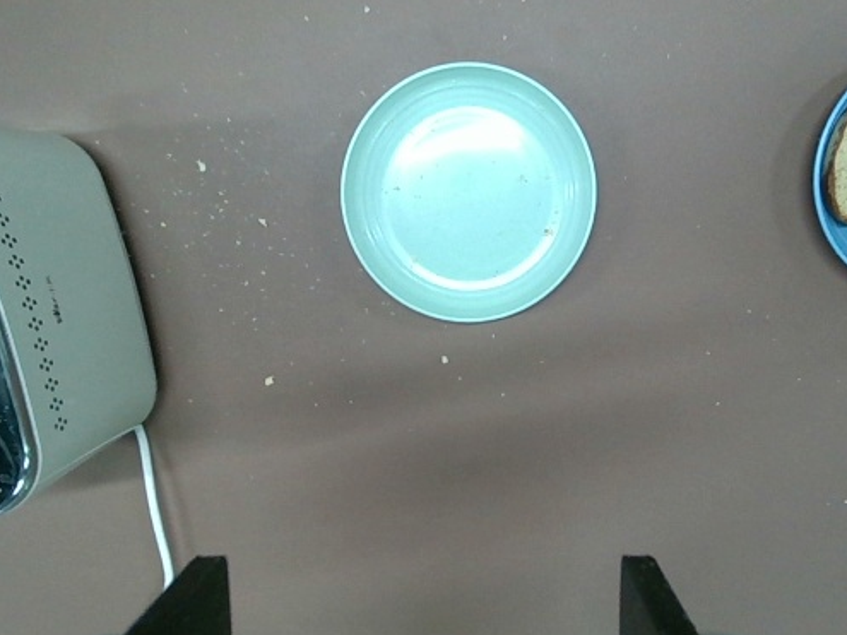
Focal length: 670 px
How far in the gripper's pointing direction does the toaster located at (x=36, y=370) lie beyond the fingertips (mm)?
Around 241 mm to go.

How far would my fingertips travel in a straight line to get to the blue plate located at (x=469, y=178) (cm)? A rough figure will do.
I estimate 40 cm.

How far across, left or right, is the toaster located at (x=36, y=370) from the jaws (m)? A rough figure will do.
For the toaster located at (x=36, y=370): 0.26 m left.

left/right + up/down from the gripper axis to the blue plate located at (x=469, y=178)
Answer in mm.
Shift 10 mm right and 141 mm up.

